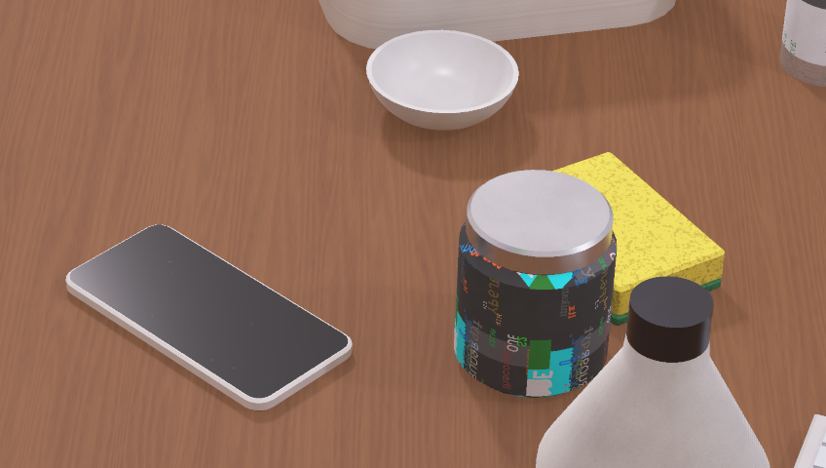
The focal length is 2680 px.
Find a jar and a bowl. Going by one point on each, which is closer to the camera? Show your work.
Jar: pixel (535, 284), depth ≈ 134.9 cm
Bowl: pixel (442, 78), depth ≈ 163.0 cm
Comparison: 134.9 < 163.0
Closer: jar
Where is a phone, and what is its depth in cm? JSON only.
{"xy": [209, 317], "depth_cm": 143.1}
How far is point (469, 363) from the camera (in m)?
1.399
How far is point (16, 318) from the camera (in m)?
1.439
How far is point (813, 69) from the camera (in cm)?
164.0
